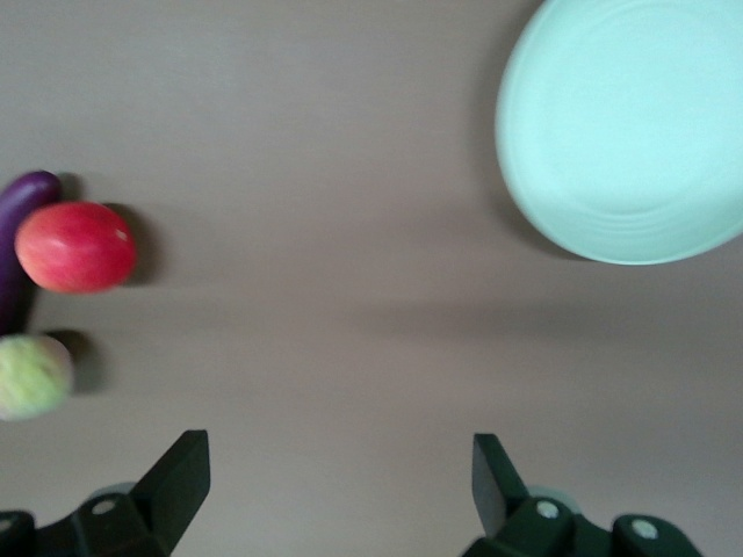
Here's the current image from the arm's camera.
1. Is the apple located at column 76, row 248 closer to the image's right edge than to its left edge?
no
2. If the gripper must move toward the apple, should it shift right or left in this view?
left
